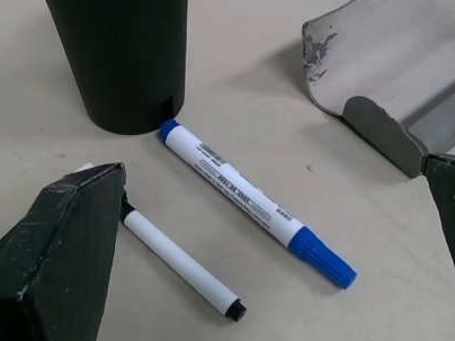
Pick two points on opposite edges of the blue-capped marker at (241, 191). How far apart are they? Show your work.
Physical size ≈ 12.0 cm
Endpoints: (163, 124), (350, 283)
Size in pixels = √((350 − 163)² + (283 − 124)²) = 245 px
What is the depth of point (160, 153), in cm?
23.9
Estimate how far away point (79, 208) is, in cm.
7.7
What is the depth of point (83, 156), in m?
0.23
